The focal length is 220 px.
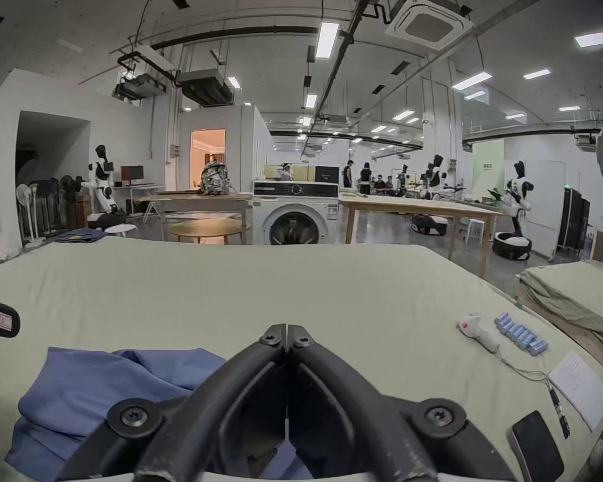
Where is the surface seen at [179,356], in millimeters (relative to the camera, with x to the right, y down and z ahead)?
(-209, 206, 313)

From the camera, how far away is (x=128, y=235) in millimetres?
1583

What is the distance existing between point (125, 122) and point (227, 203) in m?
5.435

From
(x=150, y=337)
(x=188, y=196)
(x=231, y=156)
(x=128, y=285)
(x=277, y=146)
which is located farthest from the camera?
(x=277, y=146)

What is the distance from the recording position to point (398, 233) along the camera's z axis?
4.226 meters

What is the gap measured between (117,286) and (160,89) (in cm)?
635.3

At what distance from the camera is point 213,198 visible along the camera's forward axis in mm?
1496

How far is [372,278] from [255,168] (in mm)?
6514

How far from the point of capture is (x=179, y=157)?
576.5 centimetres

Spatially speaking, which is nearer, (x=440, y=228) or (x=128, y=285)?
(x=128, y=285)

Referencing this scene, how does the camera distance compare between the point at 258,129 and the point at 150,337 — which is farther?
the point at 258,129

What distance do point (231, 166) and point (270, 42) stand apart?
4.136m

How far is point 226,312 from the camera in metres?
0.480

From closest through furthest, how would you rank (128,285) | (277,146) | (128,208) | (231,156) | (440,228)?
(128,285), (440,228), (128,208), (231,156), (277,146)

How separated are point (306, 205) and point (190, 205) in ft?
2.908

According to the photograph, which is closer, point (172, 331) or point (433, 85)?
point (172, 331)

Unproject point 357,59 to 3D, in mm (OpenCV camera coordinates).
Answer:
(2017, -6030, 5586)

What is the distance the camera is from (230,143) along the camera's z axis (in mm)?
5805

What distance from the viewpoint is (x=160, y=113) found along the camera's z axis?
465.8 centimetres

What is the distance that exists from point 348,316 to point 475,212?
1.844 metres

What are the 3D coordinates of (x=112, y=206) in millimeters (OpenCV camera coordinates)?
(-3221, -549, 2805)

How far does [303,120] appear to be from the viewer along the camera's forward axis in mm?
8090

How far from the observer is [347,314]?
49.9 cm
